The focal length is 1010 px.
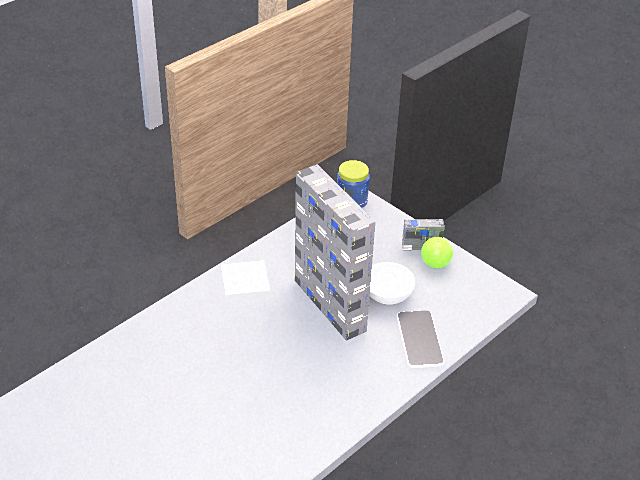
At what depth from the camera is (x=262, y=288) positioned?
2.245 meters

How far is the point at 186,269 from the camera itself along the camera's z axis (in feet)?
11.683

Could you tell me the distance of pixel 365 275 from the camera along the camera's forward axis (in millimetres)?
2038

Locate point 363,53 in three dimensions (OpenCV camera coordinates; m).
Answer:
(0.201, -0.862, 4.693)

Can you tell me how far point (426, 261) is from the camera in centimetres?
228.9

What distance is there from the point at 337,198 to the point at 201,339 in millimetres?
424

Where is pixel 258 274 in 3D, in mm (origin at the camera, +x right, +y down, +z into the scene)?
(-138, 77, 2279)

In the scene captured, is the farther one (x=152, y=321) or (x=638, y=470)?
(x=638, y=470)

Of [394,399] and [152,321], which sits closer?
[394,399]

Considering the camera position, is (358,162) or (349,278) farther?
(358,162)

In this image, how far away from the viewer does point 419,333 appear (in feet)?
7.039

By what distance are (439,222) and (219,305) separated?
53.8cm

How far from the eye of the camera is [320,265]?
2.119 meters

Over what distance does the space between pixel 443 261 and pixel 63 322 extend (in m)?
1.573

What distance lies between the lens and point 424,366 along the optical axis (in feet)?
6.825

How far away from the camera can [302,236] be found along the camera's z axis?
2149 mm

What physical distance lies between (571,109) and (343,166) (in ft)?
7.373
